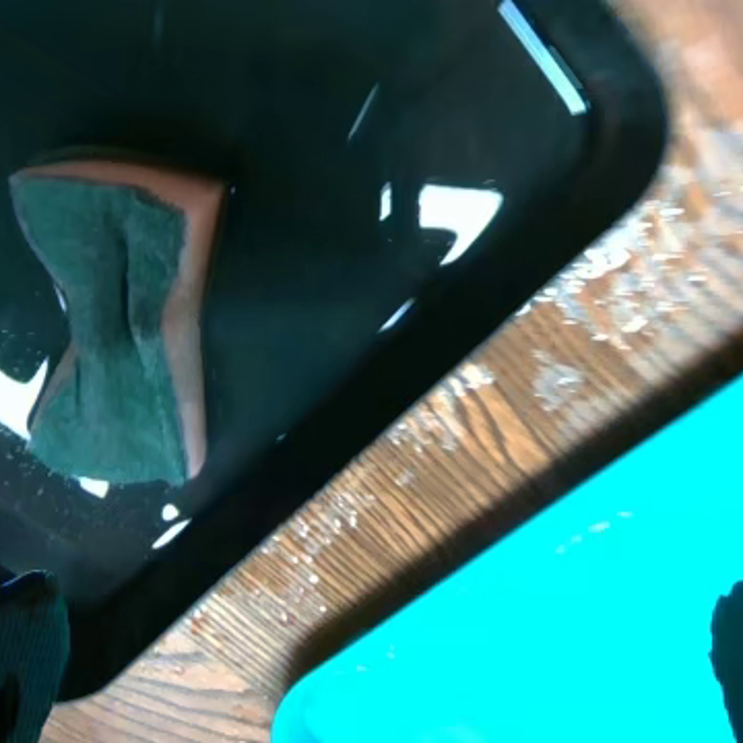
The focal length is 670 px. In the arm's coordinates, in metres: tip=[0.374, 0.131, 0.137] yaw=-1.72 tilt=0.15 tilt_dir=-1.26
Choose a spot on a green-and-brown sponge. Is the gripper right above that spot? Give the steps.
Green-and-brown sponge: at (110, 320)
Where the gripper would land: (334, 321)
Gap right in the image ≈ -0.062 m
Gap up in the image ≈ 0.011 m
Image right, in the arm's axes = (cos(yaw), sin(yaw)) = (cos(-1.72), sin(-1.72)) = (-0.149, -0.989)
Image up, in the arm's axes = (-sin(yaw), cos(yaw)) = (0.989, -0.149)
Move = gap right * image right + gap up * image up = -0.062 * (-0.149, -0.989) + 0.011 * (0.989, -0.149) = (0.020, 0.060) m
Goal = tip + move = (0.374, 0.131) + (0.020, 0.060) = (0.394, 0.191) m
Distance to move = sqrt(0.020^2 + 0.060^2) = 0.063 m
Lined up (within 0.02 m)? 0.063 >= 0.02, so no
